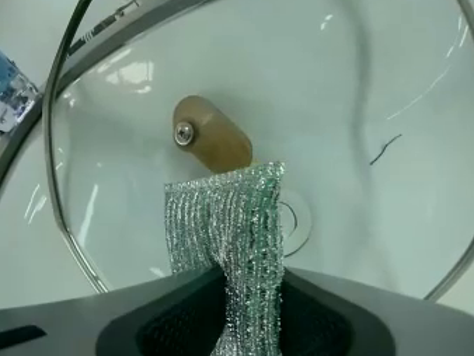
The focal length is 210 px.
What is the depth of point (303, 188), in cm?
16.7
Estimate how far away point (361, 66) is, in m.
0.137
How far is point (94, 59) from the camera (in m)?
0.150
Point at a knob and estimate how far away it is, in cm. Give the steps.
Pixel: (213, 133)
Opposite edges: (194, 156), (227, 118)
Apparent span = √((227 − 194)² + (156 − 118)²) = 50 px
True span ≈ 3.3 cm
Depth = focal length × true span / apparent span = 210 × 3.3 / 50 = 13.9 cm
